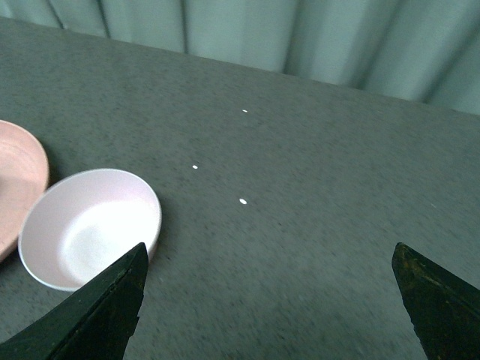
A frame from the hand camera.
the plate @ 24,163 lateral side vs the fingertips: left
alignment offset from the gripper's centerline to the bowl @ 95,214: left 0.162 m; down 0.116 m
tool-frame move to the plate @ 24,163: left 0.266 m; down 0.086 m; forward 0.240 m
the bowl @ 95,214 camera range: 0.314 m
